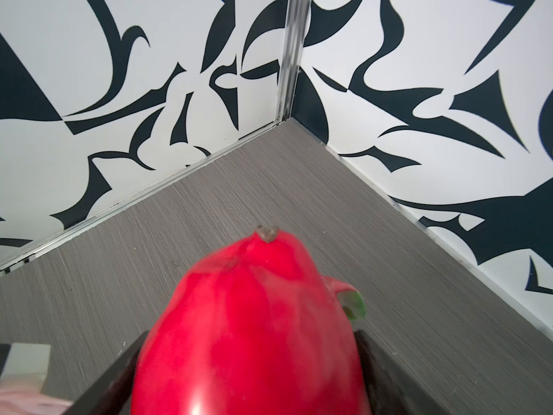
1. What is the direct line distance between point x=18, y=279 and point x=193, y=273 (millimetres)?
Around 497 mm, point to point.
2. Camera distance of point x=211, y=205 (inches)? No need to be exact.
Looks like 18 in.
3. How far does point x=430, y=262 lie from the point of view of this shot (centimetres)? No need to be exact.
Somewhere near 44 cm.
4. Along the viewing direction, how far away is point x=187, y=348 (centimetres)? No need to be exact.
Its depth is about 6 cm.
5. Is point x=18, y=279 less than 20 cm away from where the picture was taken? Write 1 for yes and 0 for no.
0
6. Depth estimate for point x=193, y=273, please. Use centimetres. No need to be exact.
I'd estimate 8 cm.
